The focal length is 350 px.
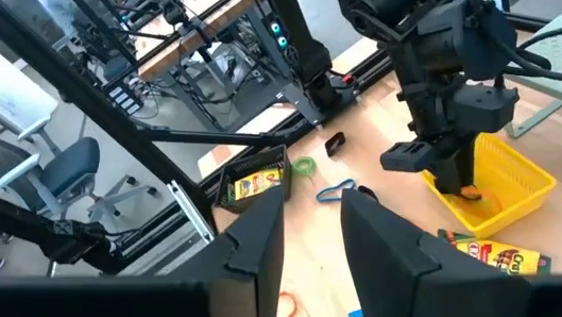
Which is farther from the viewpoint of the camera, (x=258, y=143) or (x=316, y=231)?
(x=258, y=143)

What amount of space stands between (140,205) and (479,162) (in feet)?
7.97

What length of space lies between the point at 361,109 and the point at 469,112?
0.38 metres

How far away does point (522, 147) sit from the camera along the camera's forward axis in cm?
49.8

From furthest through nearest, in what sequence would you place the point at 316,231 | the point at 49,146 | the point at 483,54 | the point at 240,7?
1. the point at 49,146
2. the point at 240,7
3. the point at 316,231
4. the point at 483,54

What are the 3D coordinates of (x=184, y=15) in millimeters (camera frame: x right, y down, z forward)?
(-509, -753, 1789)

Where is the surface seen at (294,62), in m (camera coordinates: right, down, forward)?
(0.027, -0.190, 0.675)

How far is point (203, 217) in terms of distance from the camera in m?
0.72

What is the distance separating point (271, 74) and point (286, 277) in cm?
204.4

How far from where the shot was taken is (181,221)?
2.548 feet

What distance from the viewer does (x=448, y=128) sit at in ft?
1.28

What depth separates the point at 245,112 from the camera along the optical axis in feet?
7.38

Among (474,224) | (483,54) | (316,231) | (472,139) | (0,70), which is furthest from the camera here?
(0,70)

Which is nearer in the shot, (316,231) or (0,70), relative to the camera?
(316,231)

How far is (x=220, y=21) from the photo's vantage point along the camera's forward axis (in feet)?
5.92

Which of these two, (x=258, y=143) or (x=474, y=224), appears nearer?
(x=474, y=224)

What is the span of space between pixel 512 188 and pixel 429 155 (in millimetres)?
186

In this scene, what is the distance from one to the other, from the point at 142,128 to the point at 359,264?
62.6 centimetres

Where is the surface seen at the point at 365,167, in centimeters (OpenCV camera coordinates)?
(15.4, 1.6, 62.4)

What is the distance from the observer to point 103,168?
313.4cm

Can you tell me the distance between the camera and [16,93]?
14.515 ft

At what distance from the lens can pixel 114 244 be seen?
796mm

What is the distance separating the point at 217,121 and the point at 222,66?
3.606 feet
